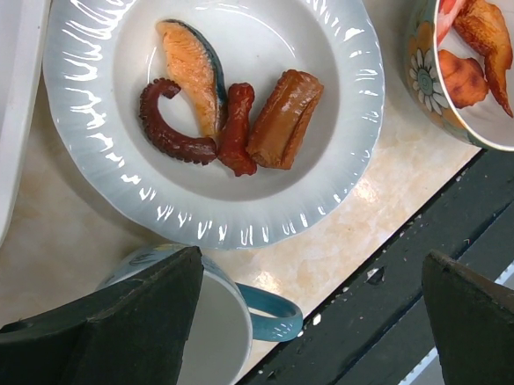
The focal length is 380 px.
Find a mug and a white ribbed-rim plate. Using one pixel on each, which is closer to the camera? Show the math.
Mug: pixel (225, 329), depth ≈ 20.0 cm
White ribbed-rim plate: pixel (212, 210), depth ≈ 24.9 cm
Compare the depths: 20.0 < 24.9
Closer: mug
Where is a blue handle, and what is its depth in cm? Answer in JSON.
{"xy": [279, 329], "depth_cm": 21.9}
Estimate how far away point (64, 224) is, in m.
0.25
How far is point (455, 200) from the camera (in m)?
0.36
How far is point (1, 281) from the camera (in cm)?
24.2
